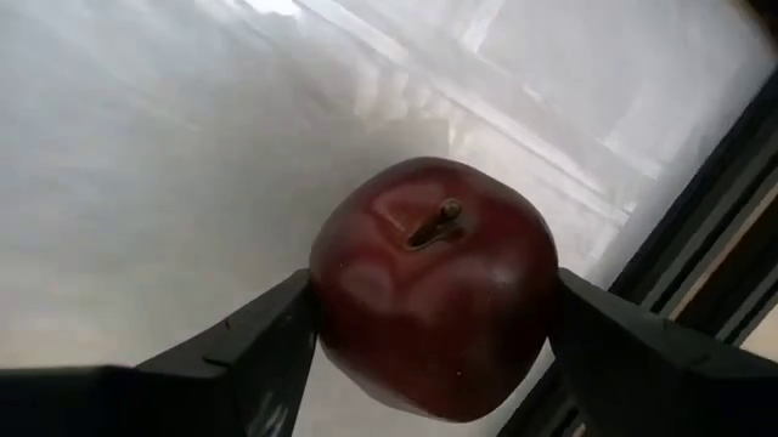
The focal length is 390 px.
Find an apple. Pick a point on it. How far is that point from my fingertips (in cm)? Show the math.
Where the fingertips would meet: at (425, 287), depth ≈ 10.9 cm
Apple: at (433, 253), depth ≈ 8.5 cm
Ahead = object depth - fingertip depth = 8.5 - 10.9 = -2.4 cm
Right of the fingertips ≈ -0.1 cm
Down from the fingertips ≈ -1.2 cm
Total distance = √(ahead² + right² + down²) = √((-2.4)² + (-0.1)² + (-1.2)²) = 2.7 cm
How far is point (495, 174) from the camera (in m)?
0.17
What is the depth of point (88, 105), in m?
0.13
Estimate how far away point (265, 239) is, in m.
0.16
